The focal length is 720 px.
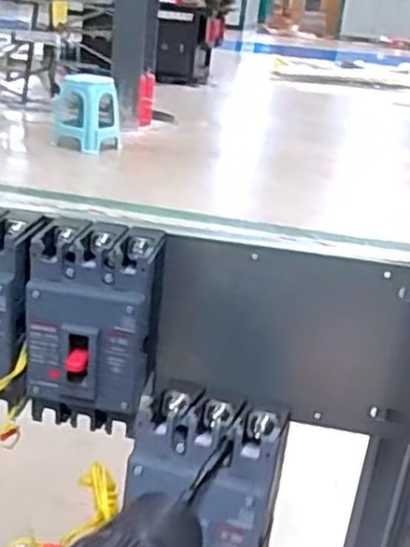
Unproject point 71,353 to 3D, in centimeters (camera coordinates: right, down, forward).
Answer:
(-8.4, 5.0, 44.4)

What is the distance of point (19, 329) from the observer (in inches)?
17.92

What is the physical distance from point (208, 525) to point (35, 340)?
16.6 cm

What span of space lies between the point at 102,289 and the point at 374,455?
1.183 feet

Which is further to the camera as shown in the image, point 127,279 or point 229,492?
point 127,279

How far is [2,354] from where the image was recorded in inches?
18.10

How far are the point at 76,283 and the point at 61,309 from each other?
0.019m

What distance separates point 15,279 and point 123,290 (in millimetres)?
70

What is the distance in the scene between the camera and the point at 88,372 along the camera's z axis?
448 millimetres

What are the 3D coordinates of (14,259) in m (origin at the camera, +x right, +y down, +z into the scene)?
(-0.120, -0.009, 0.446)

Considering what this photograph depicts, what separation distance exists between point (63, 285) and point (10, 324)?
0.153ft

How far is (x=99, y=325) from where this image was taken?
438mm

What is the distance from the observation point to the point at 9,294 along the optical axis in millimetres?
445

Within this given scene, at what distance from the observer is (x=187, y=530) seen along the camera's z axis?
0.920 feet

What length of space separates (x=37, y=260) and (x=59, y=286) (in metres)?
0.022

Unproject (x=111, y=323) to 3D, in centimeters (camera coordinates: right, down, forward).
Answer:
(-5.7, 3.1, 43.7)

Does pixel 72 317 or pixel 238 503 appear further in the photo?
pixel 72 317

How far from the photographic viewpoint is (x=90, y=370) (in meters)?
0.447

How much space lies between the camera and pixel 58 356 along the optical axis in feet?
1.488

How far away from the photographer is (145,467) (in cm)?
37.8
